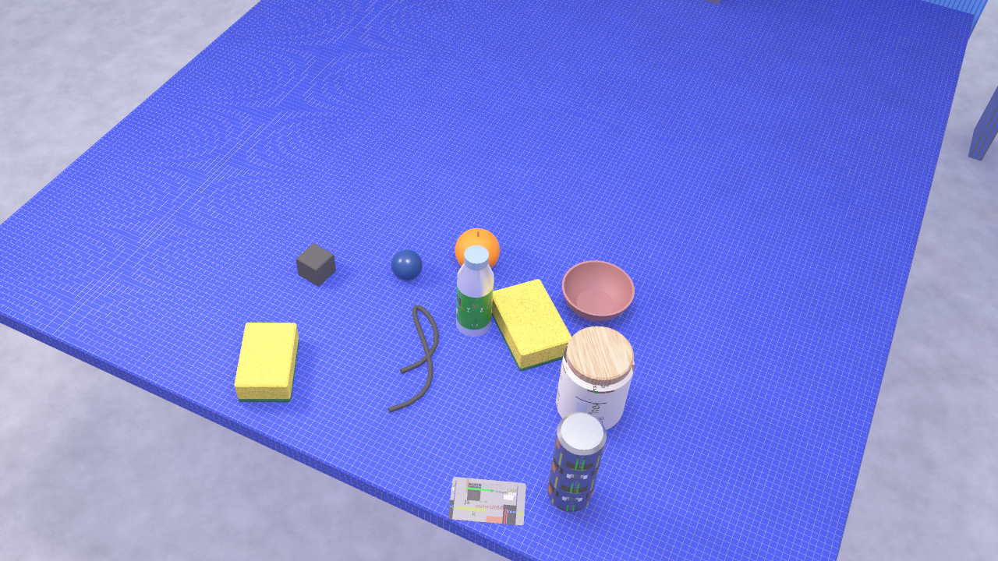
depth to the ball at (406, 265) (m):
1.30
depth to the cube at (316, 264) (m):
1.29
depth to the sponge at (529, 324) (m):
1.24
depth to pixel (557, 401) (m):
1.19
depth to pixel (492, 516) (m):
1.10
